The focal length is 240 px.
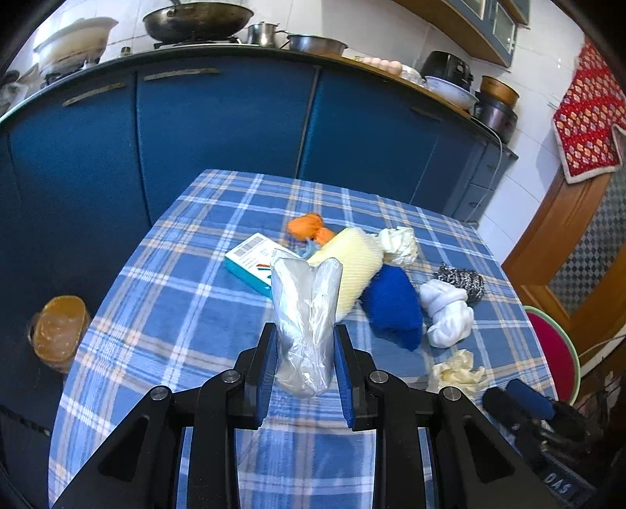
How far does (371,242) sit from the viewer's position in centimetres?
22.7

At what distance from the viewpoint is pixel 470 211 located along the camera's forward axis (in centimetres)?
108.2

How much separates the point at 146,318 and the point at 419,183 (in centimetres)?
88.3

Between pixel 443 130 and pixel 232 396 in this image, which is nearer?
pixel 232 396

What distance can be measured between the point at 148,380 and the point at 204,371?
48 mm

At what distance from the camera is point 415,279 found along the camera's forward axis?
27.7 centimetres

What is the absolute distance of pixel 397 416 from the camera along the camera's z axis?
0.058 meters

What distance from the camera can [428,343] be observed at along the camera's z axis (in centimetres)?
21.2

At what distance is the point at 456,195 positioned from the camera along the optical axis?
3.030ft

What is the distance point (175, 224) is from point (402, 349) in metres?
0.297

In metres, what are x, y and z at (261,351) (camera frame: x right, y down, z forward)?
(-0.019, 0.034, 0.094)

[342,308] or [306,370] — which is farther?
[342,308]

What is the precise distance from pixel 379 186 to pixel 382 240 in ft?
1.814

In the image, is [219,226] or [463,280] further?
[219,226]

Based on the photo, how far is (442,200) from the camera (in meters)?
0.907

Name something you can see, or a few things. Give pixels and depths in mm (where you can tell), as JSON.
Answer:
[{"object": "clear plastic bag", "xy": [305, 313]}, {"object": "checked tablecloth", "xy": [176, 305], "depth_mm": 194}]

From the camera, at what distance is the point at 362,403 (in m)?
0.068

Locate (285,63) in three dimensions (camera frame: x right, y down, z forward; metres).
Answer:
(-0.046, -0.420, 0.365)
